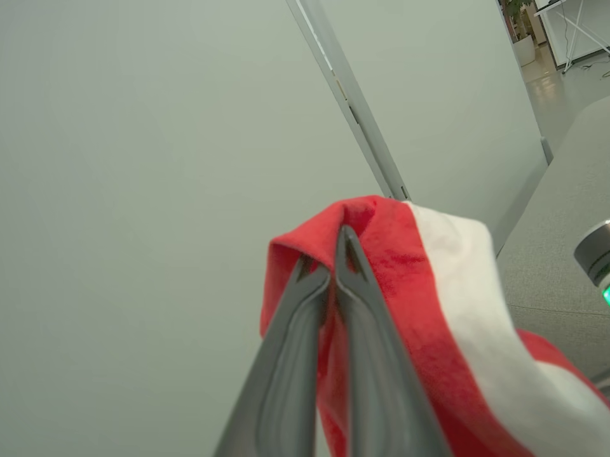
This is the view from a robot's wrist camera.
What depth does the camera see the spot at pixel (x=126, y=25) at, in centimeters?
It's 44.5 cm away.
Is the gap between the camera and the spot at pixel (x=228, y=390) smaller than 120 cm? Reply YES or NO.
YES.
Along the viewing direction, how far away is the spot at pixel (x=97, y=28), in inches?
The spot at pixel (x=97, y=28) sits about 16.8 in away.
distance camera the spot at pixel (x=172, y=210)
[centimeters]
Estimated at 47.9 cm.
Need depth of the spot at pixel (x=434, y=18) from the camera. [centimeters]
Maybe 85.0 cm.
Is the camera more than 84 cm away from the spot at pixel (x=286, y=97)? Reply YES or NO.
NO.
